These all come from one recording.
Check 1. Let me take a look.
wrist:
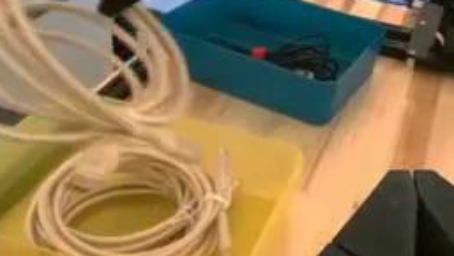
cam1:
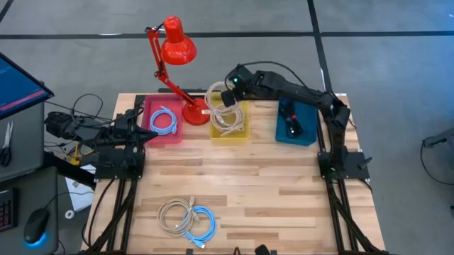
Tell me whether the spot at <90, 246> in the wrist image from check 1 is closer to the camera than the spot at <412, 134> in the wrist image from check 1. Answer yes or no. Yes
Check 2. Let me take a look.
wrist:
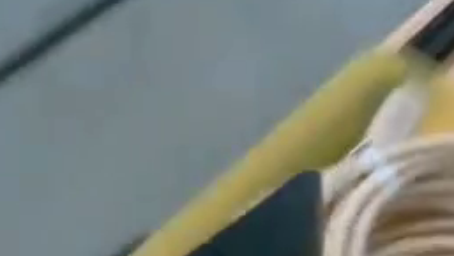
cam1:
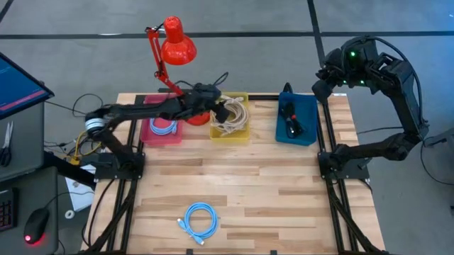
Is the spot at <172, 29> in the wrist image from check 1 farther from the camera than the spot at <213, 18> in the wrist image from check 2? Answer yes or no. No
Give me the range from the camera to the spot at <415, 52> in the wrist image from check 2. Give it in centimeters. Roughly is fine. Roughly 35 centimetres
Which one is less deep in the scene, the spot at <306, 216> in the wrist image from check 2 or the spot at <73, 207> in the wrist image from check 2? The spot at <306, 216> in the wrist image from check 2
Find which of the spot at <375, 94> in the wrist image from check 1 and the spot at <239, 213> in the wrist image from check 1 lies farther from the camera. The spot at <375, 94> in the wrist image from check 1
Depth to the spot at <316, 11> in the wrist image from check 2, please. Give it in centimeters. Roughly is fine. Roughly 164 centimetres
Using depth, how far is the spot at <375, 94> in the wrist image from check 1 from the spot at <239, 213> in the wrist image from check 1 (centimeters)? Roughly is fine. Roughly 28 centimetres
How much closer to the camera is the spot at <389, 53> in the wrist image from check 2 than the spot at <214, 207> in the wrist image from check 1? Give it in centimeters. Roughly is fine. 20 centimetres
